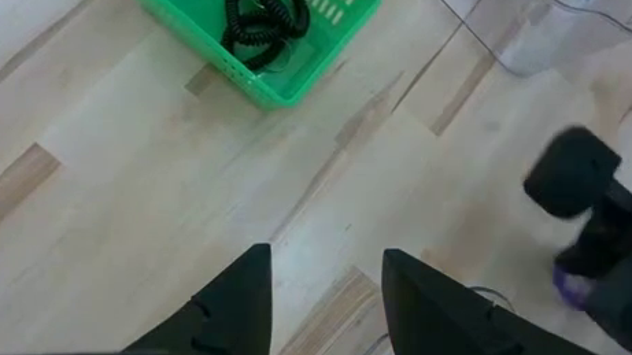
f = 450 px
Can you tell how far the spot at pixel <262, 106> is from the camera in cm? 35.9
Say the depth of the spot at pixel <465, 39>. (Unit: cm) 42.6
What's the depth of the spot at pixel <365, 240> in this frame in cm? 37.0
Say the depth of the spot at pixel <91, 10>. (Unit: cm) 33.7
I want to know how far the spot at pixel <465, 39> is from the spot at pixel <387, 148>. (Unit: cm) 13.5
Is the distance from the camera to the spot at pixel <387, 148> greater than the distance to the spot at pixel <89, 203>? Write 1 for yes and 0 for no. 1
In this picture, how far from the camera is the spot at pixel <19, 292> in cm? 28.5
